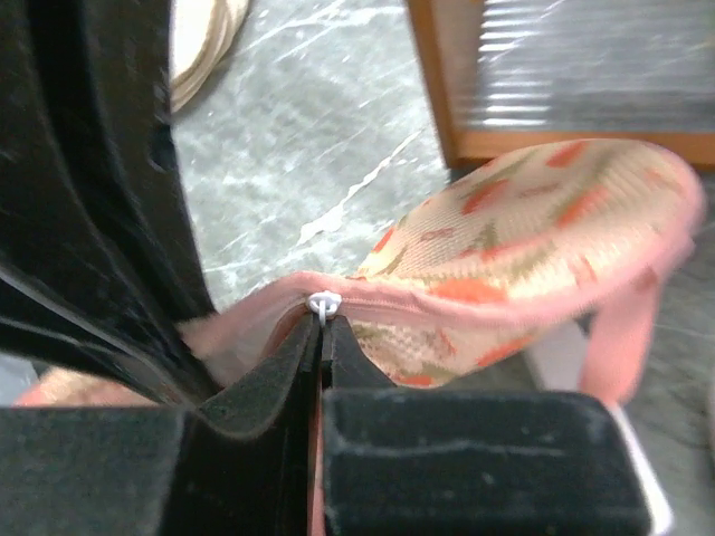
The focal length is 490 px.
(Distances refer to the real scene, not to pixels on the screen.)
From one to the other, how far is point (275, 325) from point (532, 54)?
0.960 feet

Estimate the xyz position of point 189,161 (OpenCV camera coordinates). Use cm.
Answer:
(-13.8, -8.7, 39.1)

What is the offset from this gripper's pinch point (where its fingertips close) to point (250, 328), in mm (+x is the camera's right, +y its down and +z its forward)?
(-18, -2, -21)

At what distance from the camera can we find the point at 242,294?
34.2 cm

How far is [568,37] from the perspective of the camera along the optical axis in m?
0.327

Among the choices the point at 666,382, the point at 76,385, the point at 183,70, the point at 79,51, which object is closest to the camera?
the point at 79,51

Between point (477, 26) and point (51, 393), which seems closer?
point (51, 393)

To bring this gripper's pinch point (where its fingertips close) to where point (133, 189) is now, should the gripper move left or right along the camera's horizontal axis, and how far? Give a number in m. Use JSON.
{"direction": "left", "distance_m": 0.031}

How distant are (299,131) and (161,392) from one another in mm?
281

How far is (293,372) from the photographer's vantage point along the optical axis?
9.4 cm

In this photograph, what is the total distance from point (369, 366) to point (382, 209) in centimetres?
24.1

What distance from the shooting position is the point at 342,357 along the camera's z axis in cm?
10.3

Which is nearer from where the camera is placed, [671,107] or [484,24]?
[671,107]

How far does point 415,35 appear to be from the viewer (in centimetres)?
20.0

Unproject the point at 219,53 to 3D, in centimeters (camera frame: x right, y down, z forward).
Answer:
(-11.6, -18.1, 40.1)

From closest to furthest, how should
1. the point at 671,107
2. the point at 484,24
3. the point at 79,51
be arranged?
the point at 79,51 → the point at 671,107 → the point at 484,24

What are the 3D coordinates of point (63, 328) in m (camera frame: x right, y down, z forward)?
(-0.065, 0.013, 0.105)

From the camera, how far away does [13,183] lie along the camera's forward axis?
0.063 meters

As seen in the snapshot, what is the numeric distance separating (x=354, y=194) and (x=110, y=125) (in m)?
0.269

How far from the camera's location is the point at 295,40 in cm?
39.5

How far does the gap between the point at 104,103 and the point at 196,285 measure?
4.8cm

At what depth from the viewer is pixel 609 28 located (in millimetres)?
320

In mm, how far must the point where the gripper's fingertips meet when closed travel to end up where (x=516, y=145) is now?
198

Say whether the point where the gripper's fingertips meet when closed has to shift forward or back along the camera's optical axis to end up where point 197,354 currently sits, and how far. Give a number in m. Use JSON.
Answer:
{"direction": "back", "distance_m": 0.033}

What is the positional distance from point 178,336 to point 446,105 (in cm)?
18.7

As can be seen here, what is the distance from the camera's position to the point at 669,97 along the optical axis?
0.972 feet

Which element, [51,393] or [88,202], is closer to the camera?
[88,202]
